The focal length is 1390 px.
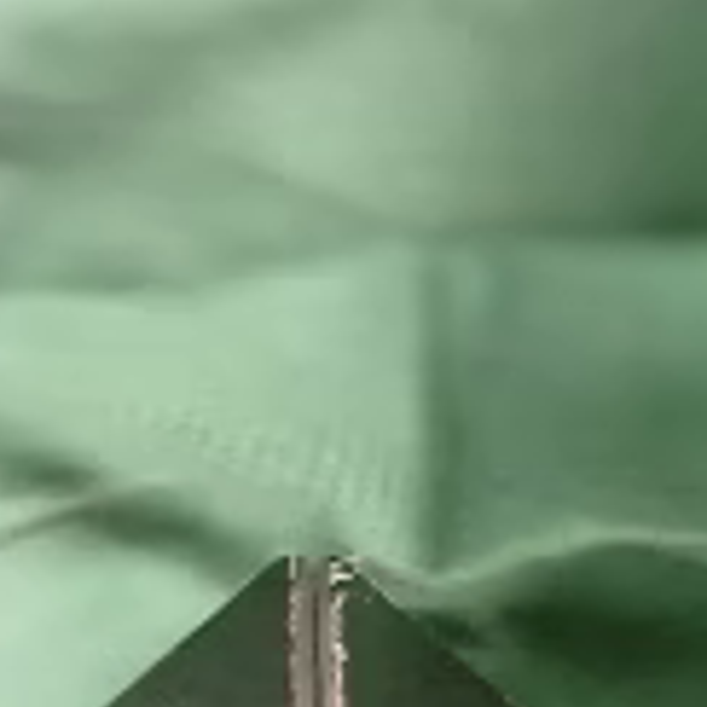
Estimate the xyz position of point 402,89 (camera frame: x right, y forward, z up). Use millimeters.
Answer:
(6, 166, 31)

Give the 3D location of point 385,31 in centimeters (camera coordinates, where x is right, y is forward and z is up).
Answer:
(0.4, 16.5, 3.8)

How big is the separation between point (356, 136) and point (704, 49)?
42 millimetres

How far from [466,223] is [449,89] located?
16mm

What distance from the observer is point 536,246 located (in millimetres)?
167

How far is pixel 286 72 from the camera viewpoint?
170mm

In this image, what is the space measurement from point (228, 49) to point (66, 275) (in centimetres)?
3.6

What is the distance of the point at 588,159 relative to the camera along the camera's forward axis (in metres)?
0.162

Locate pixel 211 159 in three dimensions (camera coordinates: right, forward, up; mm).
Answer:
(-18, 175, 24)

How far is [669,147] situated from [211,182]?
2.21 inches

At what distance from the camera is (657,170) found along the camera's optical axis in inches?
6.31

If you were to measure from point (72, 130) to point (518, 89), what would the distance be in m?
0.056

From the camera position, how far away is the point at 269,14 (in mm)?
168

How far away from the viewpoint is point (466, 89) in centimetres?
16.4

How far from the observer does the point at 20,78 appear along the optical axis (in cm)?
17.3

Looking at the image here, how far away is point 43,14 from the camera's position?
0.170m

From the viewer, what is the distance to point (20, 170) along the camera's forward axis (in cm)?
17.7

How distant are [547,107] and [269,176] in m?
0.036
